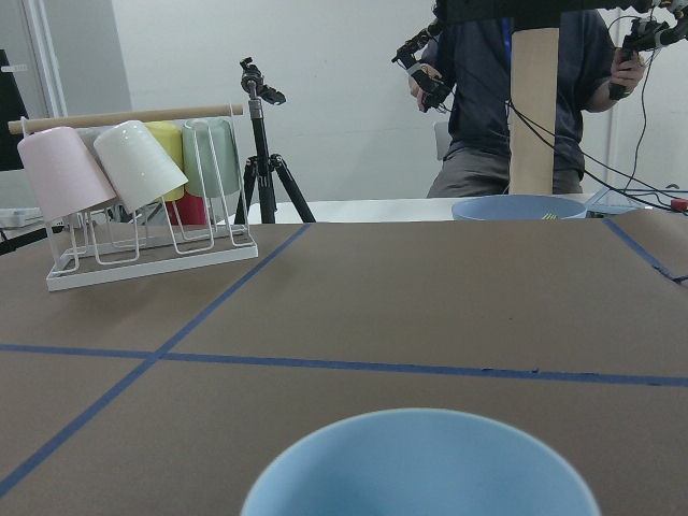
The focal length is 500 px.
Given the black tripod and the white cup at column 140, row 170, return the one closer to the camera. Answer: The white cup
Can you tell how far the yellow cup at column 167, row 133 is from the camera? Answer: 0.568 metres
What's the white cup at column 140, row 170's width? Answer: 0.064 metres
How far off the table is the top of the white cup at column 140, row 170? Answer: 0.157 metres
